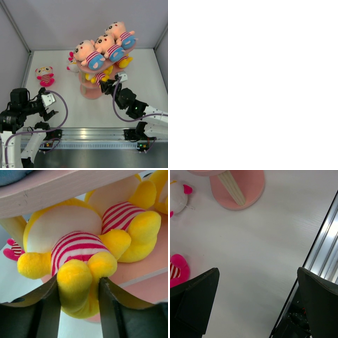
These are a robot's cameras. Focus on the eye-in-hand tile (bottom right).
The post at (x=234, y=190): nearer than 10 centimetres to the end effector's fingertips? no
